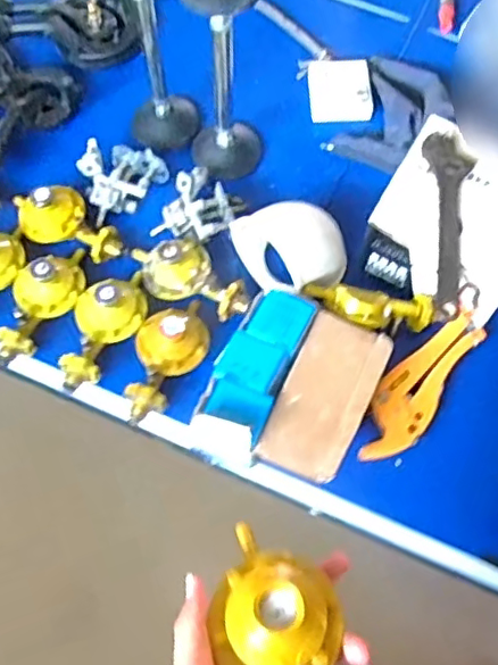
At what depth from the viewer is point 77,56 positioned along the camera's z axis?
101.1 cm

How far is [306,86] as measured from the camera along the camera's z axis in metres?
1.009

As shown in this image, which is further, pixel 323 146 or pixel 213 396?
pixel 323 146

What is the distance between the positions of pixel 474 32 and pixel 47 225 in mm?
707

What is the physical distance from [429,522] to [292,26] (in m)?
0.793

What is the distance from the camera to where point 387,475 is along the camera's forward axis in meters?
0.742

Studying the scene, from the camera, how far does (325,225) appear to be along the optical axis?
2.678 feet

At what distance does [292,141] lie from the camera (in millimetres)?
969

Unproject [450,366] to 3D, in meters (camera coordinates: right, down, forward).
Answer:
(0.247, 0.042, 0.786)

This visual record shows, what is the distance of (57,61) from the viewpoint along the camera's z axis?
99.4 cm

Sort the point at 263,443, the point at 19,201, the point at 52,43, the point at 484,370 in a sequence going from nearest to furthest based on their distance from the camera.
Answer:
the point at 263,443
the point at 484,370
the point at 19,201
the point at 52,43

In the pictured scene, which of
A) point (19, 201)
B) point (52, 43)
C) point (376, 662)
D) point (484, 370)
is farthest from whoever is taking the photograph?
point (376, 662)

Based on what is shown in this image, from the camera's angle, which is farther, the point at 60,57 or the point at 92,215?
the point at 60,57

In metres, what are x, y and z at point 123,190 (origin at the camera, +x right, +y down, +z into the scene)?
(-0.169, -0.191, 0.898)

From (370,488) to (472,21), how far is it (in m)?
0.753

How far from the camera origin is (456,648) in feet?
4.395

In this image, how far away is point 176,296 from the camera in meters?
0.812

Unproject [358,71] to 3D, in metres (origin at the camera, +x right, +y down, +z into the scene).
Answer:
(0.165, -0.391, 0.997)

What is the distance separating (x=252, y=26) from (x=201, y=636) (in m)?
0.949

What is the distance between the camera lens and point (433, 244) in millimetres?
749

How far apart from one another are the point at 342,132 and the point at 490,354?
39.2cm

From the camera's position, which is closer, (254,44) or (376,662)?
(254,44)

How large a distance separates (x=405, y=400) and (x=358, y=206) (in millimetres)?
289
